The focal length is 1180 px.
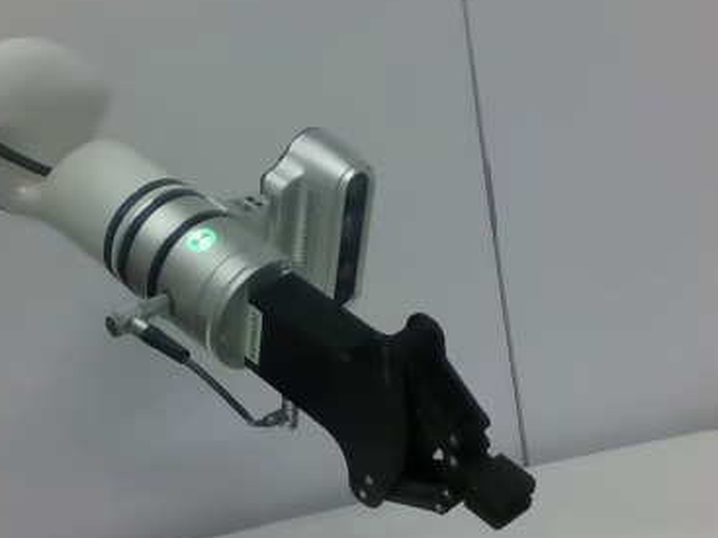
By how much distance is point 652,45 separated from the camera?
36.61 inches

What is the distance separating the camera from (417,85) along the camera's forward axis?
87.7 cm

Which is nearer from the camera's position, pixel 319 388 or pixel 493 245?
pixel 319 388

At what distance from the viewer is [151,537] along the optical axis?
838mm

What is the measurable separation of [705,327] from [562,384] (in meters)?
0.126

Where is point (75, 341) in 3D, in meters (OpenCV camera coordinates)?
(-0.198, 0.051, 0.817)

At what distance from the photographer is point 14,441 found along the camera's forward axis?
31.90 inches

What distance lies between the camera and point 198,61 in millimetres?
826

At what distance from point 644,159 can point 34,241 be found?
46.6 cm

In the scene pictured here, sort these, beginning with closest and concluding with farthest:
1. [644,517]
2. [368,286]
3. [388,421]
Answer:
1. [388,421]
2. [644,517]
3. [368,286]

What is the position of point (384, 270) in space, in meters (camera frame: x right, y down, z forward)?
(0.019, 0.001, 0.879)

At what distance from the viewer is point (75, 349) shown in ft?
2.683

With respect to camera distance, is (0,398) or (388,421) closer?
(388,421)

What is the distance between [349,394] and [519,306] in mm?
397

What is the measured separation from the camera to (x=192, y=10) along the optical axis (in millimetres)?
821

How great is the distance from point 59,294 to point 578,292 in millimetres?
392

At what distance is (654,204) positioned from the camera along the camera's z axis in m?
0.940

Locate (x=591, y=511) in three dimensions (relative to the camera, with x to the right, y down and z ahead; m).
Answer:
(0.149, 0.156, 0.776)

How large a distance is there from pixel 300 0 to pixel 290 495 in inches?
14.10

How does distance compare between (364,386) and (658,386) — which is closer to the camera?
(364,386)

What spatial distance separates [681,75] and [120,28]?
0.431 m

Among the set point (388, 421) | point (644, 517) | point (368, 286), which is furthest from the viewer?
point (368, 286)

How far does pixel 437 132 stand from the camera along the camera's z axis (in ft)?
2.902
